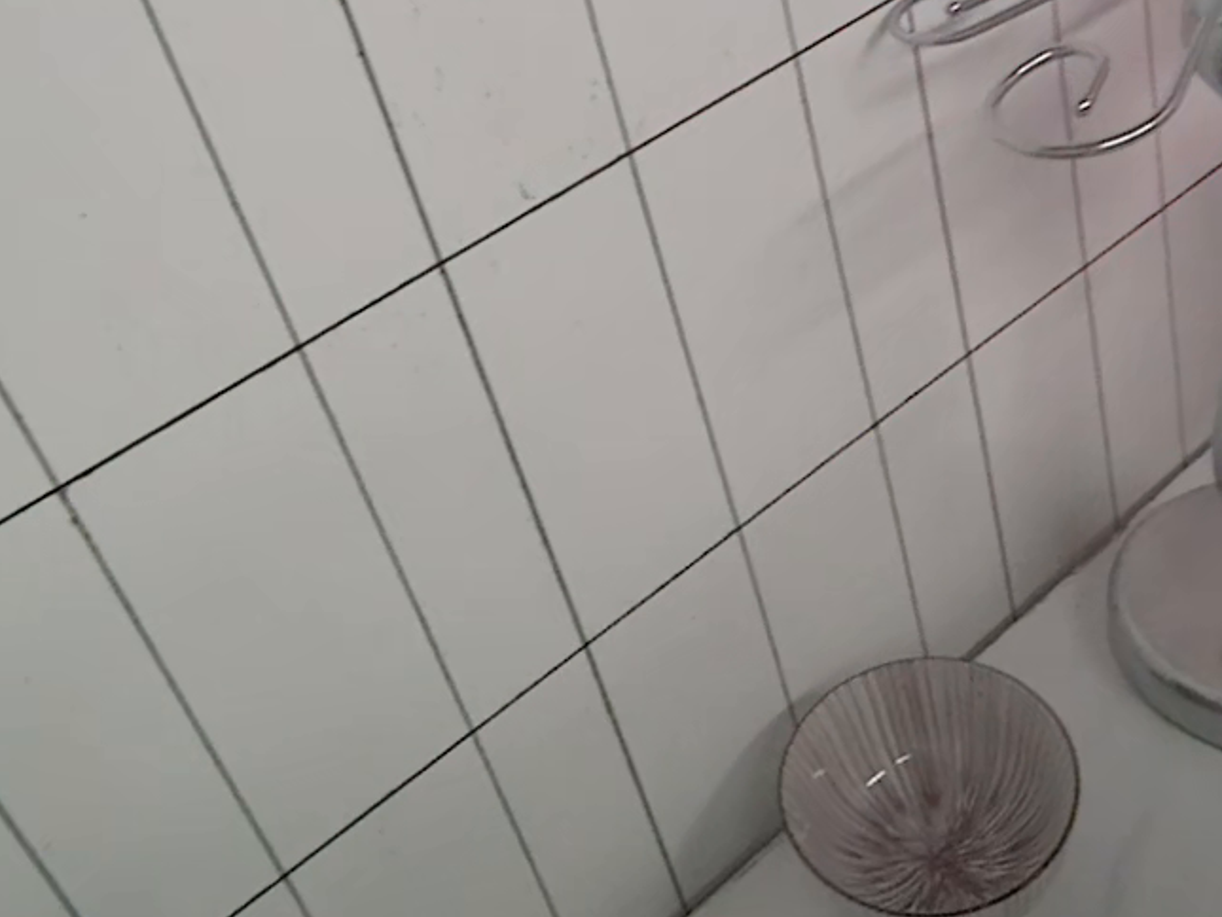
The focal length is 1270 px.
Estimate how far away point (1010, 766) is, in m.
0.501
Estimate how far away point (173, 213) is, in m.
0.359
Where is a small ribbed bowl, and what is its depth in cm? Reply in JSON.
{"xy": [934, 766], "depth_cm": 52.1}
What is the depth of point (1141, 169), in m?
0.590
